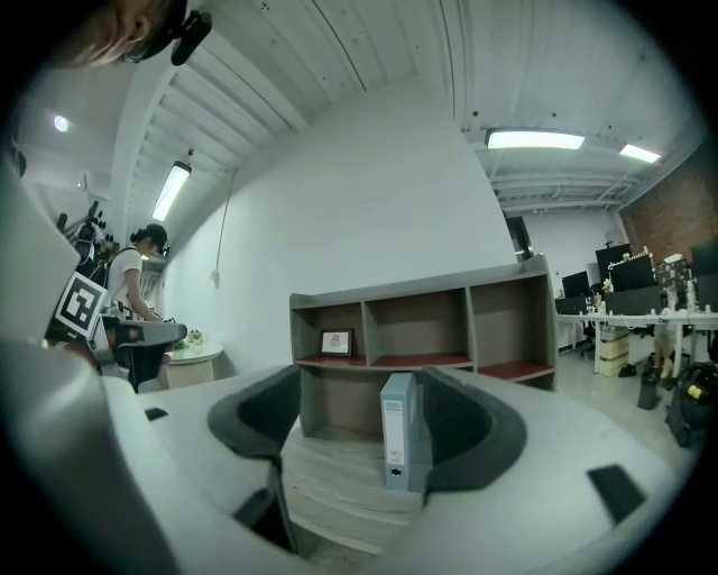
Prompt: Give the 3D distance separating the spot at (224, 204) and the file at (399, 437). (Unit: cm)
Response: The distance is about 208.5 cm.

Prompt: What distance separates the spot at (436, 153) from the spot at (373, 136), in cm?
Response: It comes to 38.7 cm.

